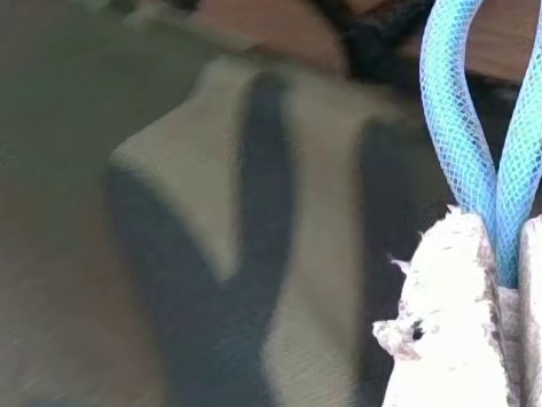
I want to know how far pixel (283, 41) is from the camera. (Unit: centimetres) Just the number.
45.7
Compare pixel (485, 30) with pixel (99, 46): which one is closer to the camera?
pixel (485, 30)
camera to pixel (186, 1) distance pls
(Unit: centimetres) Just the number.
51.4
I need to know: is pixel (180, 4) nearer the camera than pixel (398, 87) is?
no
